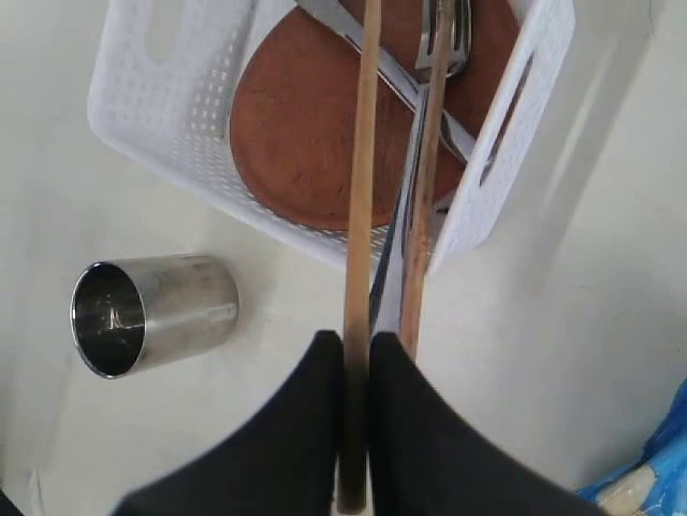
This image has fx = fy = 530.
**How far is the white basket at [161, 130] from where the picture was taken?
(1) 61.4 cm
(2) 31.5 cm
(3) 16.2 cm
(4) 119.5 cm**
2

**What's the length of the vector from the white basket at [161, 130] to the brown plate at [311, 130]?
(1) 5.6 cm
(2) 10.4 cm
(3) 3.0 cm**
2

**How long would a straight line from the steel cup at [150, 312] to the fork at [459, 49] be?
(1) 20.3 cm
(2) 41.2 cm**
1

**Pick the farther one: the steel cup at [150, 312] or the spot at pixel [127, 474].
(1) the spot at pixel [127, 474]
(2) the steel cup at [150, 312]**
1

